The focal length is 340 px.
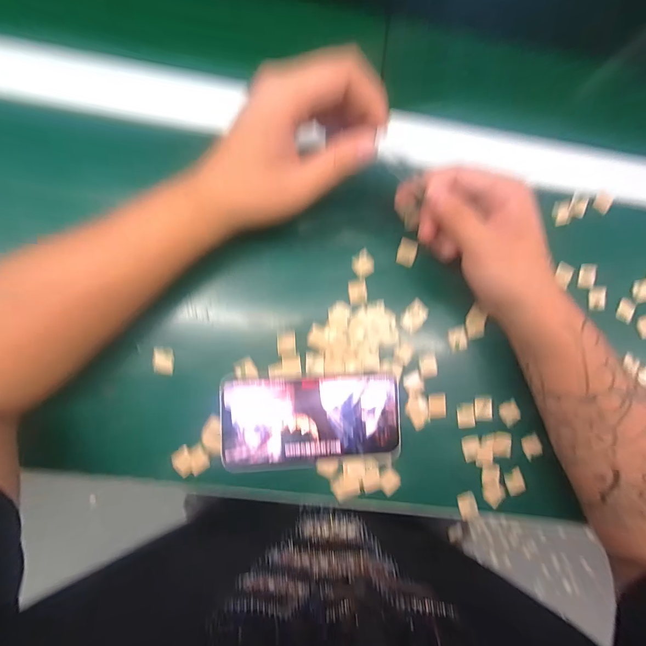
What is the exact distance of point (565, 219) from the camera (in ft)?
1.04

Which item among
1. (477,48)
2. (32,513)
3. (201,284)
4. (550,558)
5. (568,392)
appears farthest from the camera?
(550,558)

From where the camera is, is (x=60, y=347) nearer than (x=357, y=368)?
Yes

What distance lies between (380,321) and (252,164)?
159 mm

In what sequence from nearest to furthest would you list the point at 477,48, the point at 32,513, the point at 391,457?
the point at 32,513 < the point at 391,457 < the point at 477,48

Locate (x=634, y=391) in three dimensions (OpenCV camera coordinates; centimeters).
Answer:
(21.8, 4.8, 24.0)

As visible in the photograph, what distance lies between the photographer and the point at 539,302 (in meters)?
0.24

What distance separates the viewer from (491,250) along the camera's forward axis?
23.3 centimetres

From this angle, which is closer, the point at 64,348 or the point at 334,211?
the point at 64,348

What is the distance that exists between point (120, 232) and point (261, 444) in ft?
0.60

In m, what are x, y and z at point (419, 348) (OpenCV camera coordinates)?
(0.084, 0.022, 0.298)

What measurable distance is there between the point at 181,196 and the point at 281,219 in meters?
0.06

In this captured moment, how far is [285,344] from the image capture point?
0.29m

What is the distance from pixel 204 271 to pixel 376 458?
23.7cm

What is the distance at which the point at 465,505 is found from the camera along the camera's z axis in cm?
29.5

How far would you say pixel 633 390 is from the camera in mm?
240

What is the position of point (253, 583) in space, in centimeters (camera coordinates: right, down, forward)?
(-4.5, 17.0, 22.3)

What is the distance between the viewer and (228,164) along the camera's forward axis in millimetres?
212

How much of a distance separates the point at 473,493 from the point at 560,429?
9.0 centimetres

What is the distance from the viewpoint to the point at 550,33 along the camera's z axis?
0.37 m

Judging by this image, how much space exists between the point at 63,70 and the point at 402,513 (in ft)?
2.55

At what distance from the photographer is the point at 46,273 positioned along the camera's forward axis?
0.698ft

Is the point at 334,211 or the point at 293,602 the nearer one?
the point at 293,602
